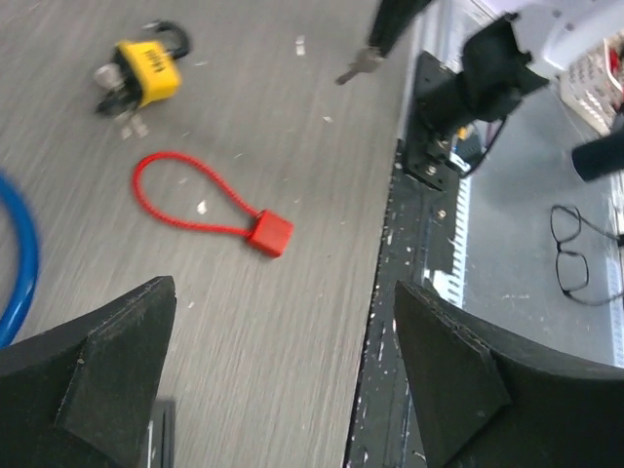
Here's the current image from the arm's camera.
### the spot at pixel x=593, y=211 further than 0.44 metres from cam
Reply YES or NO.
YES

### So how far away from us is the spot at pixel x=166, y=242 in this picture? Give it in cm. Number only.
33.2

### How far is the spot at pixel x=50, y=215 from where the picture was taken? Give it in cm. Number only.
29.0

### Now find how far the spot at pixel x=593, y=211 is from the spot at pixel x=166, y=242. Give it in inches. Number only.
28.6

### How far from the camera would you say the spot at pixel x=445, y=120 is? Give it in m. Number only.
0.521

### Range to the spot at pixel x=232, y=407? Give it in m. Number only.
0.327

